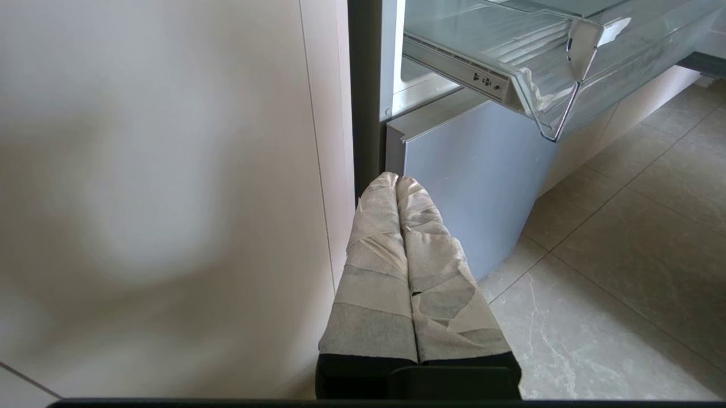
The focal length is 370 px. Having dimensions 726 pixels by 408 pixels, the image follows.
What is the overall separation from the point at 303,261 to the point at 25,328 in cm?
38.6

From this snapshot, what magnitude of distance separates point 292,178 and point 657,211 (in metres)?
1.63

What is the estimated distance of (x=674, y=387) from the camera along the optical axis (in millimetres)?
1050

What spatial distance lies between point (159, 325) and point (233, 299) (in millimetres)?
115

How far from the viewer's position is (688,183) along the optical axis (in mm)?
1628

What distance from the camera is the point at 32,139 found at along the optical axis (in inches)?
12.78

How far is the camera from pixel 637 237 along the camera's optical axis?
1.42 m

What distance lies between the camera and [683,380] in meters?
1.06

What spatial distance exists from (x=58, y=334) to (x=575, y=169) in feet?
5.90

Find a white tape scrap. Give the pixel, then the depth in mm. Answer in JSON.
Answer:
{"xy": [613, 31], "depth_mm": 377}

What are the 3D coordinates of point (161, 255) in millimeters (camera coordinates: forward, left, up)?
(481, 262, -62)

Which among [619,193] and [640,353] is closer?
[640,353]

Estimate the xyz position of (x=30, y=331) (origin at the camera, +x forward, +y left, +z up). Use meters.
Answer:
(0.427, 0.384, -0.144)

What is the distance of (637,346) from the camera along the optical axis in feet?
3.71

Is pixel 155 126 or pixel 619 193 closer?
pixel 155 126

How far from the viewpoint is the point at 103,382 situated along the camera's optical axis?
21.55 inches

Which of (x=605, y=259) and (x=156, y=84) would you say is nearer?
(x=156, y=84)

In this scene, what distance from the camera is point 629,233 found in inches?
56.56
